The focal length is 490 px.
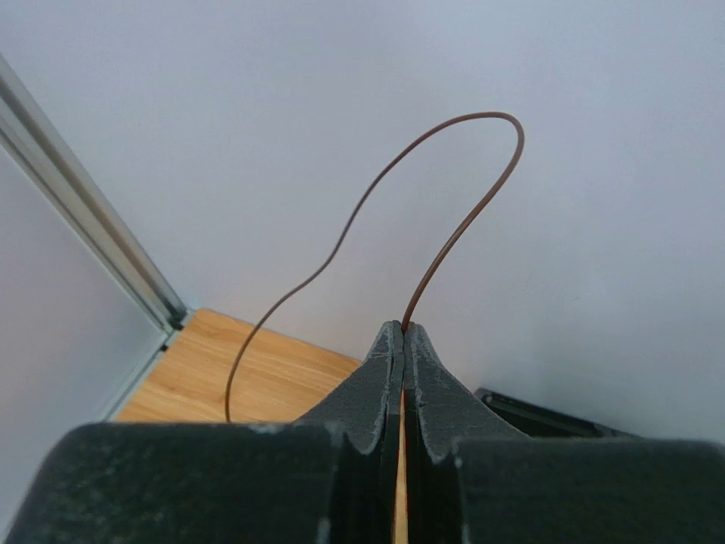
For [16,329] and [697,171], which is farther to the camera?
[16,329]

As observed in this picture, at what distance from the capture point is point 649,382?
34.2cm

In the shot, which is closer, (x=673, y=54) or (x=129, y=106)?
(x=673, y=54)

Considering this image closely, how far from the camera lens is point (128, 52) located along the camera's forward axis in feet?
1.047

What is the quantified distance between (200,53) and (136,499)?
30.7 cm

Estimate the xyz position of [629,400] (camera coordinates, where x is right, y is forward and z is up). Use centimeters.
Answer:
(21.2, 36.9, -10.2)

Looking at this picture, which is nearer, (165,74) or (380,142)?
(380,142)

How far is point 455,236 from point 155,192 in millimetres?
271

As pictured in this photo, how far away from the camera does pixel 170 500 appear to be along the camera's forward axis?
31 mm

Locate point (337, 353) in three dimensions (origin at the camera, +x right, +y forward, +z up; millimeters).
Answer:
(-26, 531, -87)

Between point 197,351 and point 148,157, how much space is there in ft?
0.779

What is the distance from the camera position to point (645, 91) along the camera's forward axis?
0.642 ft

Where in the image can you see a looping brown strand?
(493,115)

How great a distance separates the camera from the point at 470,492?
31mm

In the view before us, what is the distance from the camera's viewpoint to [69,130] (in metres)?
0.421

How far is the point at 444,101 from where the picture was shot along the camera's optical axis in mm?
243

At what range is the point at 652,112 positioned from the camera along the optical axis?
20.0 centimetres

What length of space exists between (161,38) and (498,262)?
0.245 meters
